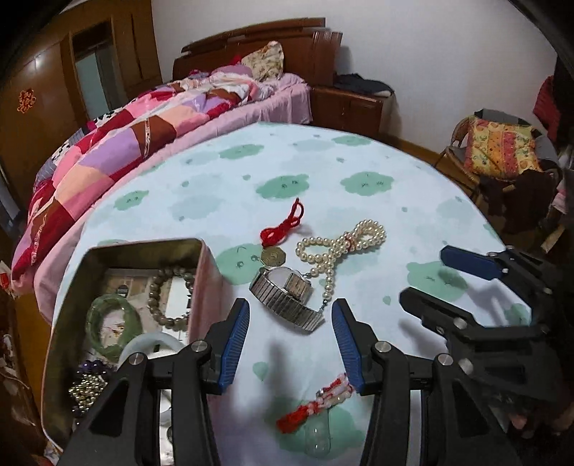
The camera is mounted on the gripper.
Query: Estimate depth: the red tassel pendant near (316, 409). (Unit: millimeters) Roughly is fine.
Result: approximately 110 mm
Query: So how far away from us is the pink tin box near (208, 272) in this picture in millimeters? Roughly is fine.
Result: approximately 153 mm
Query: What would a ruler say the metal watch near (287, 294) is, lengthwise in millimeters? Roughly is fine.
Result: approximately 59 mm
Query: Could you work out the distance between the metal watch near (287, 294) and the pink tin box near (208, 272) in millimeters? Roughly is fine.
Result: approximately 59 mm
